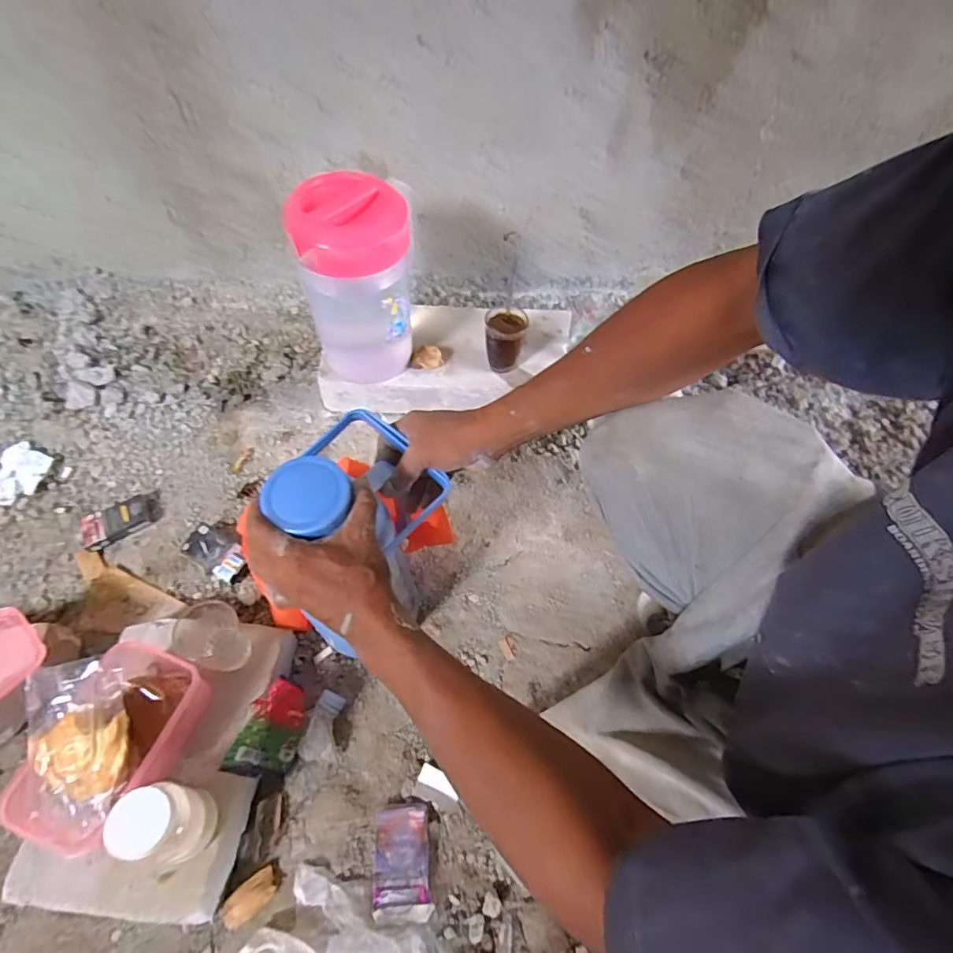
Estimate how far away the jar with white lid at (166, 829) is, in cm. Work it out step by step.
Edge pixels: (104, 824), (217, 824)
Actual size ~ 11.1 cm
Size in the image = 217 - 104 = 113 px
Focal length ~ 520 px
Distance = focal length * actual size / size in the image = 520 * 11.1 / 113 = 51.1 cm
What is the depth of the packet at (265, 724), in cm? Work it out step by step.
Edge pixels: (300, 685), (250, 775)
Actual size ~ 12.0 cm
Size in the image = sqrt((300 - 250)**2 + (775 - 685)**2) = 103 px
Distance = focal length * actual size / size in the image = 520 * 12.0 / 103 = 60.6 cm
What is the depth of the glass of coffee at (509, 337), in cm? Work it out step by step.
Edge pixels: (504, 308), (504, 373)
Actual size ~ 10.4 cm
Size in the image = 373 - 308 = 65 px
Distance = focal length * actual size / size in the image = 520 * 10.4 / 65 = 83.2 cm
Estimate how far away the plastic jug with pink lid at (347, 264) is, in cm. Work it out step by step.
Edge pixels: (351, 170), (350, 382)
Actual size ~ 30.4 cm
Size in the image = sqrt((351 - 350)**2 + (382 - 170)**2) = 212 px
Distance = focal length * actual size / size in the image = 520 * 30.4 / 212 = 74.6 cm
